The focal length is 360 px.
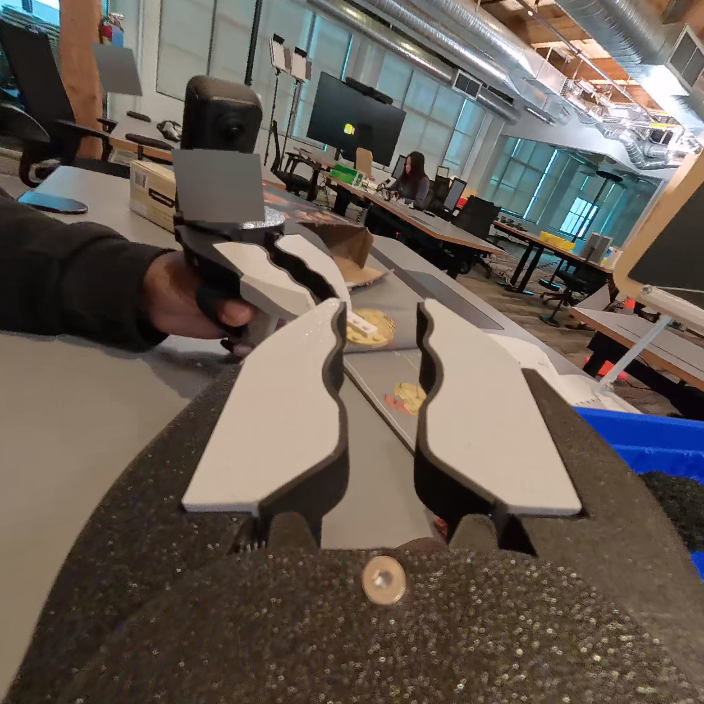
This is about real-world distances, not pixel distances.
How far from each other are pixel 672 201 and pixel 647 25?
4074 millimetres

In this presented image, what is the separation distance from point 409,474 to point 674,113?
231.78 inches

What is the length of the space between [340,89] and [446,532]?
590.7cm

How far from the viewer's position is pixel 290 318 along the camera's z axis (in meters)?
0.214

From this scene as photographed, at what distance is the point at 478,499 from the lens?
0.065m

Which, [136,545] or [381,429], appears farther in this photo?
[381,429]

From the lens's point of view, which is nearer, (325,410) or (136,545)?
(136,545)

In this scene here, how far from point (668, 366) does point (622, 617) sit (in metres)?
1.730

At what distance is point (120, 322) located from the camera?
0.990ft

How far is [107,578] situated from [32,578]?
0.536ft

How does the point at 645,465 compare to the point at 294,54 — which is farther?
the point at 294,54

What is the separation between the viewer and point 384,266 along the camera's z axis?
2.497ft

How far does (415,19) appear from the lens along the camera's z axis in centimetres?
440.0

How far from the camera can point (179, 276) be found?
28.3cm

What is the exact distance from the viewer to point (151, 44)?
4962 mm

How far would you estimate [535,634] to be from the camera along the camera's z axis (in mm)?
45

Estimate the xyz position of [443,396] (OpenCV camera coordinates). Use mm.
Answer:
(22, 10, 85)

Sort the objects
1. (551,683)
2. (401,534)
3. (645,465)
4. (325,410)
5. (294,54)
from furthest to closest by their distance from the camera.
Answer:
(294,54), (645,465), (401,534), (325,410), (551,683)

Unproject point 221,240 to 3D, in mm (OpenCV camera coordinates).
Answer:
(-85, -75, 246)

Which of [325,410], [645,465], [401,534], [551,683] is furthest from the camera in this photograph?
[645,465]

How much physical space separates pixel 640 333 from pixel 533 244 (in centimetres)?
339.1

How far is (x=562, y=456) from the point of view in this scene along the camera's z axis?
0.070 m

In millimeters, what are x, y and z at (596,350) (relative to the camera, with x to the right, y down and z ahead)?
(1143, -12, 1593)
